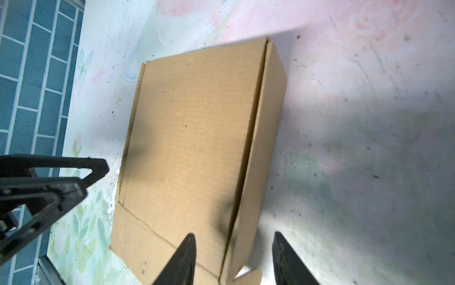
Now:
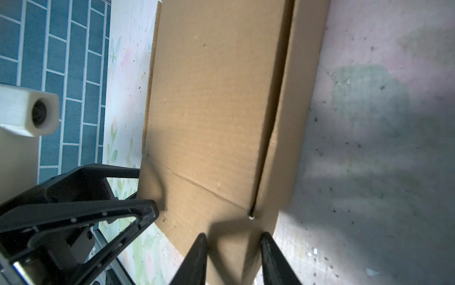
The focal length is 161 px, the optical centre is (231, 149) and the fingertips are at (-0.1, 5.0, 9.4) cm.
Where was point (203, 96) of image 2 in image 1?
[183, 170]
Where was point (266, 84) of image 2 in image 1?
[234, 181]
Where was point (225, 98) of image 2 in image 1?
[202, 180]
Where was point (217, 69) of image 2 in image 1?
[196, 152]
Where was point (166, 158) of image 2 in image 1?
[144, 214]
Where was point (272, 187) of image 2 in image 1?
[235, 256]
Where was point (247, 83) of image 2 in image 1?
[220, 175]
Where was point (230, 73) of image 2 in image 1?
[207, 161]
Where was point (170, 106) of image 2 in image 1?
[150, 166]
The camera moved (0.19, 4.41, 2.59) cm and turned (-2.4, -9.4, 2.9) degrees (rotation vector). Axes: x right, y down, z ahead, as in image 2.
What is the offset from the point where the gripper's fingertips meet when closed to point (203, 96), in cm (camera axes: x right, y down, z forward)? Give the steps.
Match in image 1: (183, 170)
Lens distortion: small
Without the rotation = (183, 170) rotated by (2.4, 9.4, -2.9) degrees = (212, 164)
Shift in y = 164 - 96 = 68 px
Pixels from centre = 164 - 149 = 15 px
Depth = (focal length * move down - pixels from centre * move ahead) / shift = (161 * 4.41 - 15 * 2.59) / 68 = (710.01 - 38.85) / 68 = 671.16 / 68 = 9.9 cm
Right of the camera ~ -1.7 cm
Down from the camera ~ -3.0 cm
Offset = (right, down, depth) - fingertips = (-1.7, -3.0, 9.9) - (-0.1, 5.0, 9.4) = (-1.6, -8.0, 0.5) cm
Between the fingers? no
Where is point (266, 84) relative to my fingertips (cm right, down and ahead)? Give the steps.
Match in image 1: (234, 181)
Lens distortion: small
Without the rotation = (234, 181) rotated by (2.4, 9.4, -2.9) degrees = (262, 174)
Shift in y = 174 - 84 = 90 px
Pixels from centre = 174 - 149 = 25 px
Depth = (focal length * move down - pixels from centre * move ahead) / shift = (161 * 4.41 - 25 * 2.59) / 90 = (710.01 - 64.75) / 90 = 645.26 / 90 = 7.2 cm
Right of the camera ~ 1.6 cm
Down from the camera ~ -2.7 cm
Offset = (right, down, depth) - fingertips = (1.6, -2.7, 7.2) - (-0.1, 5.0, 9.4) = (1.7, -7.7, -2.2) cm
Between the fingers? no
